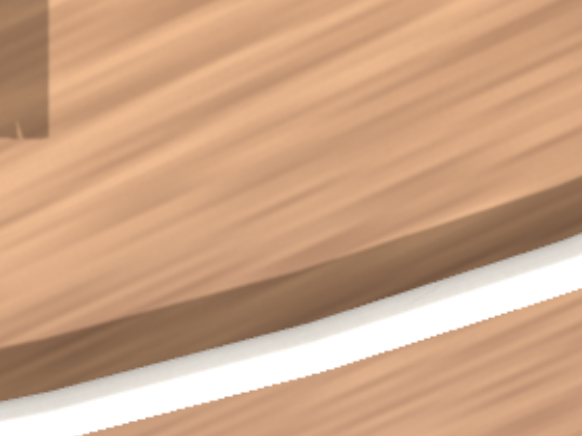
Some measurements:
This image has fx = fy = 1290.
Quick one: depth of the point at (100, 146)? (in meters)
0.159 m

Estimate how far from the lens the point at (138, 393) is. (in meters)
0.160 m

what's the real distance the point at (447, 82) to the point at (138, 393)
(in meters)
0.054 m

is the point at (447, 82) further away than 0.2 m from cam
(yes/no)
no

